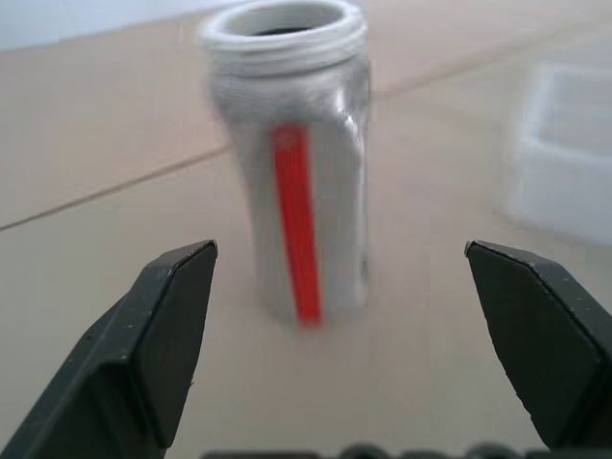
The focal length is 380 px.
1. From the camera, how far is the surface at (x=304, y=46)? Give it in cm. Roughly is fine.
The camera is 10 cm from the surface at (x=304, y=46).
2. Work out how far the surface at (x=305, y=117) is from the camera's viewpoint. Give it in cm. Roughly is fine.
The depth is 11 cm.
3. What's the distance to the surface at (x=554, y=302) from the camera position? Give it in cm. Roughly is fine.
Its depth is about 7 cm.
